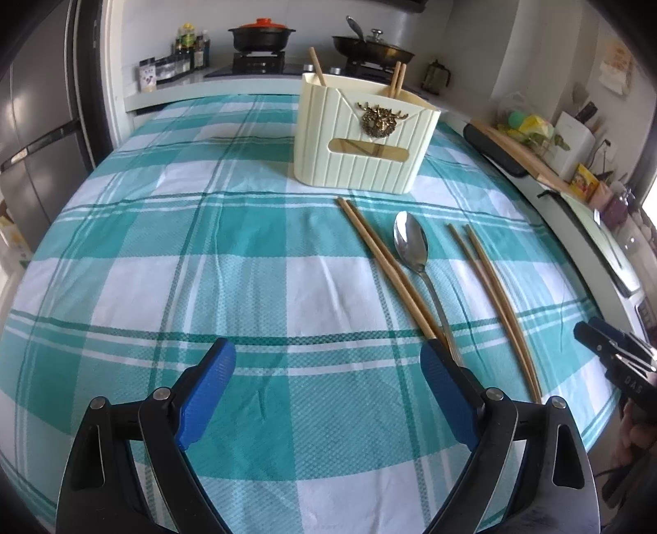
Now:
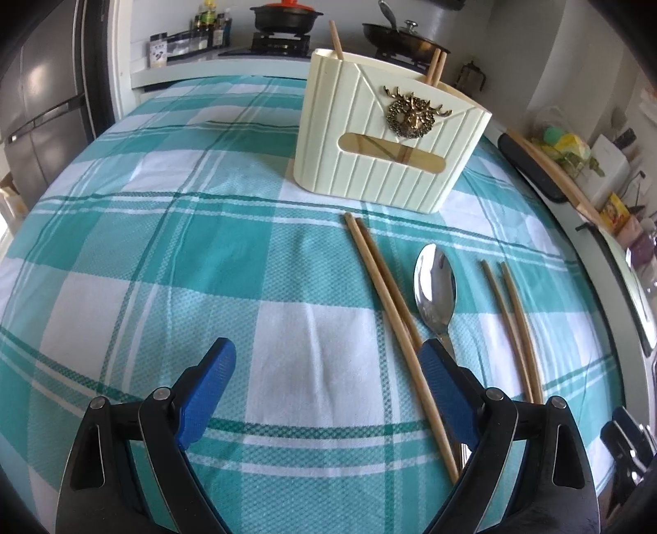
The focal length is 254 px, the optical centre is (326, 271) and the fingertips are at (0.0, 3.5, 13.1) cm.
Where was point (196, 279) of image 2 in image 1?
[236, 249]
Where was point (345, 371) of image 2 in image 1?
[354, 295]
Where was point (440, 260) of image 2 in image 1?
[412, 222]
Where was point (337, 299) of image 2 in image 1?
[341, 252]
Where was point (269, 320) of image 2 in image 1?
[295, 268]
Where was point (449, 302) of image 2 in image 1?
[422, 249]
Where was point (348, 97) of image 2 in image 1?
[332, 113]
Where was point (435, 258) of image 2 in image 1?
[408, 220]
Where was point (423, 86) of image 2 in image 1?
[385, 99]
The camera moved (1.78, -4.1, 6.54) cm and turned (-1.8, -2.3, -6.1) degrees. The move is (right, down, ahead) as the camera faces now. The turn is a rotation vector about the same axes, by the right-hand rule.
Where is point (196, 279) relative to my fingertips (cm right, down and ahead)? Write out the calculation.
Match in image 1: (236, 249)
Lens distortion: too large to triangulate
Depth: about 15.3 cm
Right of the camera: about -8.6 cm
Down from the camera: about 0.5 cm
Offset = (right, down, depth) - fingertips = (-8.6, 0.5, 15.3) - (0.0, 3.5, 13.1) = (-8.6, -3.0, 2.2) cm
Would the fingertips close on that exact spot? no
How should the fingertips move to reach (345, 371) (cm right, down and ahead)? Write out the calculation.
Match in image 1: (354, 295)
Lens distortion: small
Corrected for the turn = (354, 295) rotated by (1.8, 2.3, 6.1) degrees = (362, 290)
Parallax in y = 290 - 371 = -81 px
Pixels from centre = 290 - 271 = 19 px
Depth = (focal length * move down - pixels from centre * move ahead) / parallax = (254 * (-4.1) - 19 * 6.54) / (-81) = (-1041.4 - 124.26) / (-81) = -1165.66 / (-81) = 14.4 cm
Right of the camera: about 1.1 cm
Down from the camera: about 5.9 cm
Offset = (right, down, depth) - fingertips = (1.1, 5.9, 14.4) - (0.0, 3.5, 13.1) = (1.1, 2.4, 1.3) cm
Would the fingertips close on that exact spot? no
